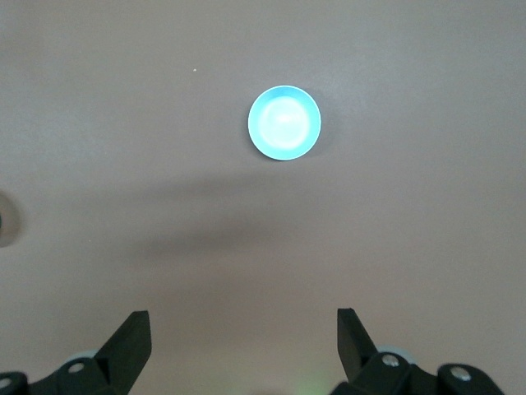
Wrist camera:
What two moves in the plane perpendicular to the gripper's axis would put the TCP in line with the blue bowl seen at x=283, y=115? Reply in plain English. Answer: The sideways and vertical offset from the gripper's axis to the blue bowl seen at x=283, y=115 is 48 millimetres right and 159 millimetres up.
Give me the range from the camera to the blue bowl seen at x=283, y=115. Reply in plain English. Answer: The distance from the camera to the blue bowl seen at x=283, y=115 is 560 millimetres.
